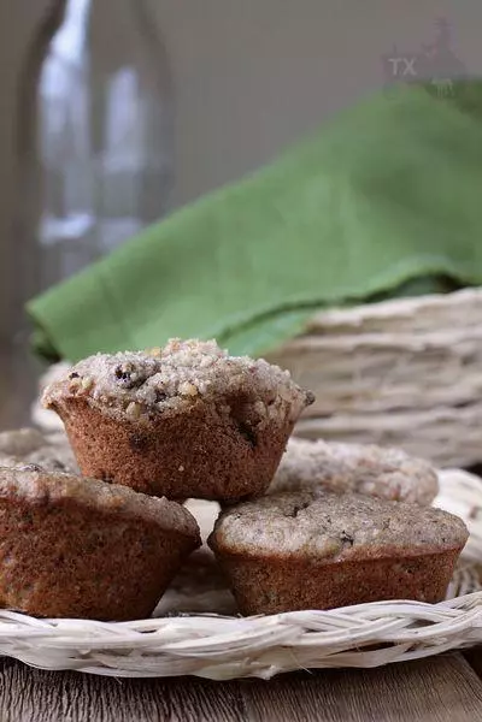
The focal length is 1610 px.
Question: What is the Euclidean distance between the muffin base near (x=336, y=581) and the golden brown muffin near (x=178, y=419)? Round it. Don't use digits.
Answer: six centimetres

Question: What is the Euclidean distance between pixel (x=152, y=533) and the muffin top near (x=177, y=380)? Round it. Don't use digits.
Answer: four centimetres

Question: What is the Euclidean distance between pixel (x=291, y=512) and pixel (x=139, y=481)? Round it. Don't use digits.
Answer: four centimetres

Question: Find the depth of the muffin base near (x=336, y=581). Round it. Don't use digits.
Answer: forty-four centimetres

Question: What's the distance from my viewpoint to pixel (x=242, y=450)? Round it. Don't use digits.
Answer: forty-seven centimetres

